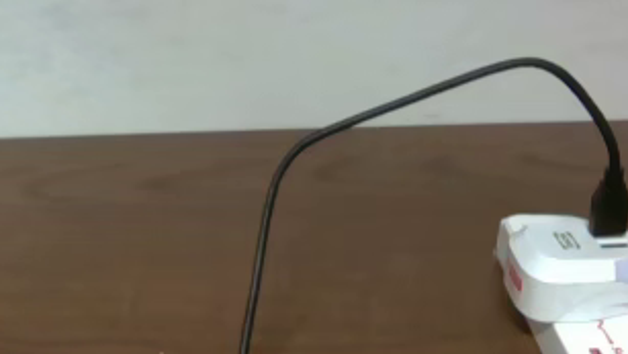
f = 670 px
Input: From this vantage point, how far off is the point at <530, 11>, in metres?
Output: approximately 0.587 metres
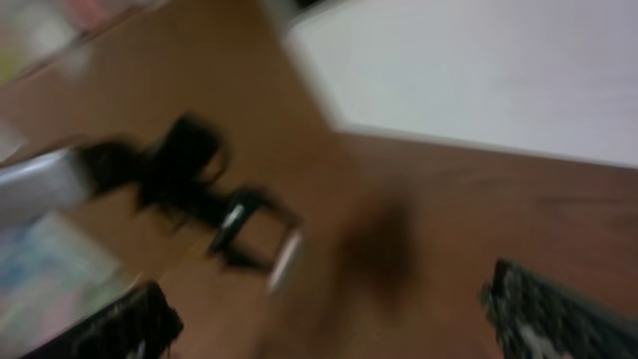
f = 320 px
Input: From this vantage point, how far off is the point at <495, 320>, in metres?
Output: approximately 0.083 metres
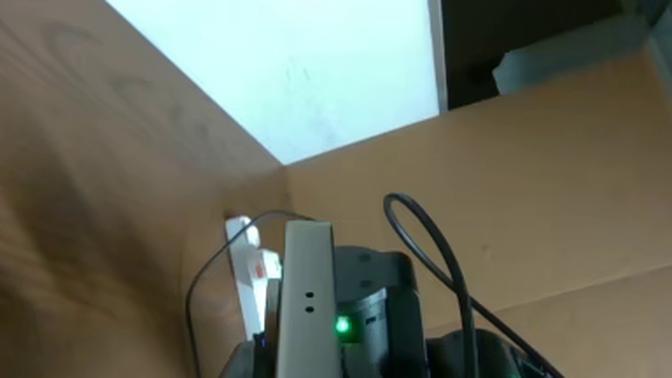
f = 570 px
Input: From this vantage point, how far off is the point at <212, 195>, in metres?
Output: approximately 0.777 metres
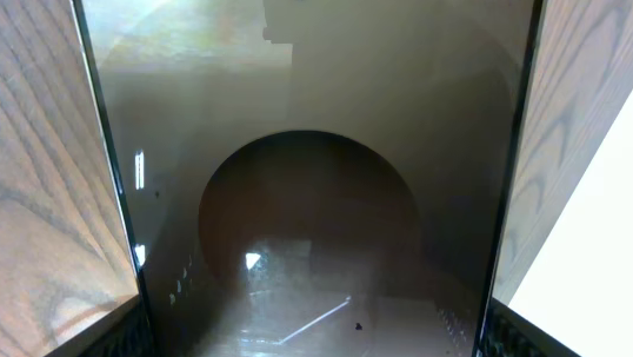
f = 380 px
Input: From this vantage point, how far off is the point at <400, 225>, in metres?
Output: approximately 0.087 metres
